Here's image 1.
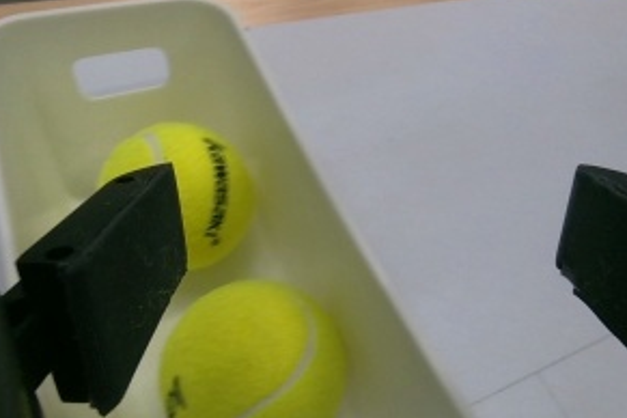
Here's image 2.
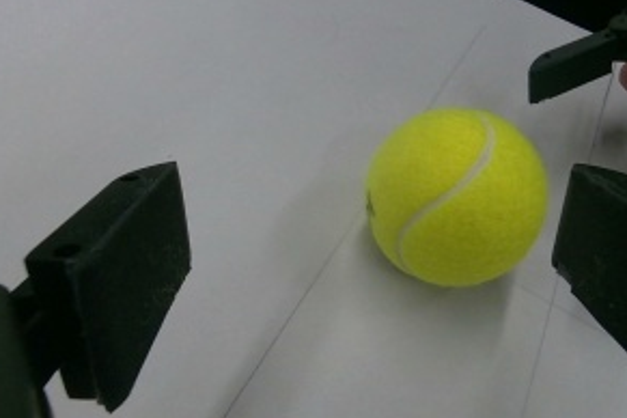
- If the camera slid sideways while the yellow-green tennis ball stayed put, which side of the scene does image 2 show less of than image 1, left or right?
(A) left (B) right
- B
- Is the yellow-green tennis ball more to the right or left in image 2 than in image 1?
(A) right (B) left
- A
